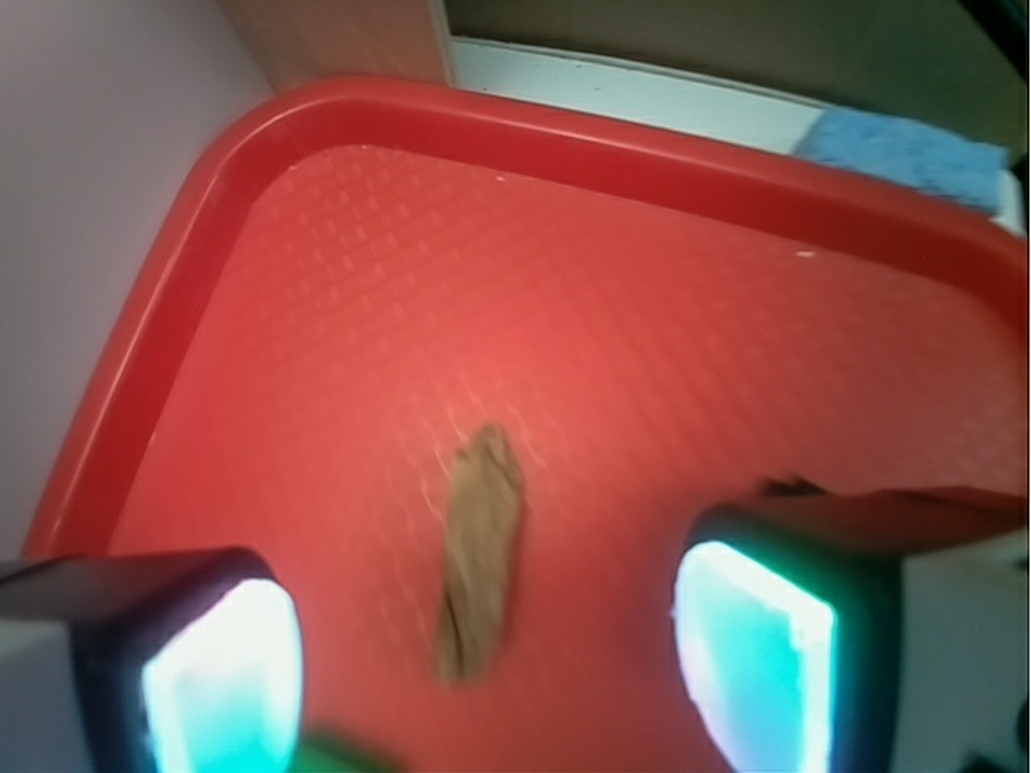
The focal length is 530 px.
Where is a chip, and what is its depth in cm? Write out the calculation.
Location: (484, 549)
Edge pixels: (466, 680), (494, 424)
Size in the image = sqrt((494 - 466)^2 + (680 - 424)^2) = 258 px
Physical size: about 6.9 cm
Distance = focal length * physical size / size in the image = 530 * 6.9 / 258 = 14.2 cm
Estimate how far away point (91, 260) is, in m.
0.16
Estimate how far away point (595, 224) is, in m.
0.17
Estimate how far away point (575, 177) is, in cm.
17.1
